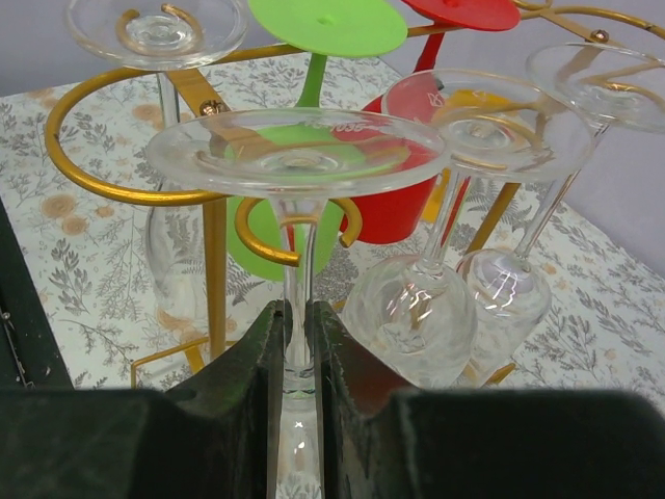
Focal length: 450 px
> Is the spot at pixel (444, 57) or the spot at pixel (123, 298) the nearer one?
the spot at pixel (123, 298)
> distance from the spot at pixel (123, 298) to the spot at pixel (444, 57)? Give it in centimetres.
~65.5 cm
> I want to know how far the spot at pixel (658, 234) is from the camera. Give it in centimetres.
~63.5 cm
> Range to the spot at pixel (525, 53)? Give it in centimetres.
~68.0 cm
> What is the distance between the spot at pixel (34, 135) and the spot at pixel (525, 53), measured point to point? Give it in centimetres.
~71.2 cm
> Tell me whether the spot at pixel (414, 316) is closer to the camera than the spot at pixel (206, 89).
no
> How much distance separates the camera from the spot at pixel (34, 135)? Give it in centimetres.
~59.3 cm
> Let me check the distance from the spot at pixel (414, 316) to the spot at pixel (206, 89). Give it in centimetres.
~13.4 cm
